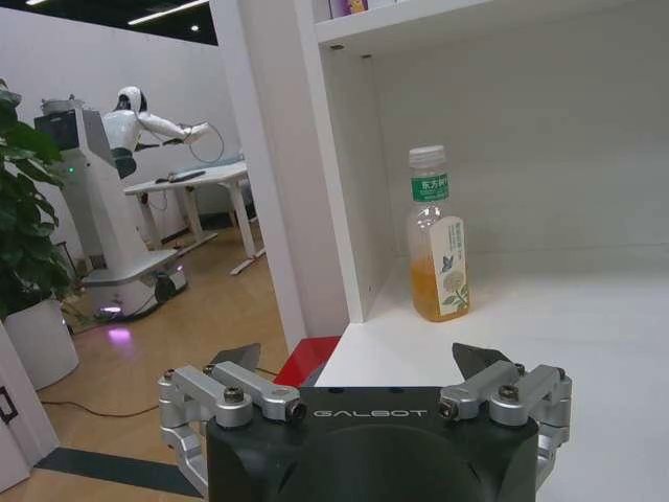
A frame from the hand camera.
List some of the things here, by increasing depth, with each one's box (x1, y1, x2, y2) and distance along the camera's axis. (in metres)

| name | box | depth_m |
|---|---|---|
| white desk | [318, 246, 669, 502] | 0.452 |
| plastic juice bottle | [408, 145, 469, 322] | 0.479 |
| green potted plant | [0, 79, 78, 389] | 1.864 |
| white plant pot | [4, 300, 79, 390] | 1.962 |
| white humanoid robot | [102, 86, 212, 179] | 2.640 |
| white desk | [124, 161, 264, 275] | 3.045 |

